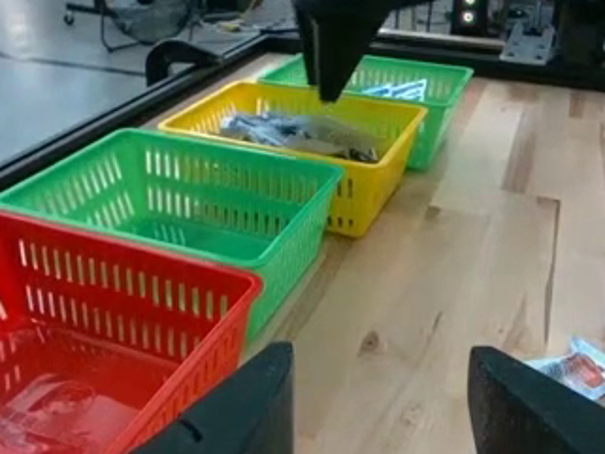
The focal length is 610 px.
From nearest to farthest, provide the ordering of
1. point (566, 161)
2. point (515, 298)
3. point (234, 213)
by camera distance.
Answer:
point (515, 298) → point (234, 213) → point (566, 161)

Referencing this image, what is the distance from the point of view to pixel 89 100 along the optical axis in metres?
3.030

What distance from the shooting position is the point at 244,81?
52.2cm

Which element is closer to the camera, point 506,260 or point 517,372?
point 517,372

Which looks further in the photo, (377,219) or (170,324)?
(377,219)

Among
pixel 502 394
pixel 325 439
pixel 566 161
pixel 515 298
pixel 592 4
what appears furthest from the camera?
pixel 592 4

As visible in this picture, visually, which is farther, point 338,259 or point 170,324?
point 338,259

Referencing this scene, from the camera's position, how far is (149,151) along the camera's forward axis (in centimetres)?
42.0

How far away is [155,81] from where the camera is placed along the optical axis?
705 millimetres

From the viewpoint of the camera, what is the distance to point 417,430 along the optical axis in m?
0.269

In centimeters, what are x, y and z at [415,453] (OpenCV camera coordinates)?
(4.9, 9.9, 25.8)

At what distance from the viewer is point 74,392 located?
11.43 inches

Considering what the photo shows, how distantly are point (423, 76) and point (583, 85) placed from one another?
0.258m

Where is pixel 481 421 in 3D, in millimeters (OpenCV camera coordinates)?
(29, 31, 95)

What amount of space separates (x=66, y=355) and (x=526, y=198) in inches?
13.40

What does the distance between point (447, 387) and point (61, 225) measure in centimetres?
20.6

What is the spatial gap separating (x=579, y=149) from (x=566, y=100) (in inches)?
5.40

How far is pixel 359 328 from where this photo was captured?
331 millimetres

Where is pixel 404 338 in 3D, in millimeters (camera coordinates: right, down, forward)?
(55, 60, 324)

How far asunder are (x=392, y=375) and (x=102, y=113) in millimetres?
408

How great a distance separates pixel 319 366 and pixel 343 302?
0.055m

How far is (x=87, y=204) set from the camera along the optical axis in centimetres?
39.4

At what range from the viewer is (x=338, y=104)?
502mm
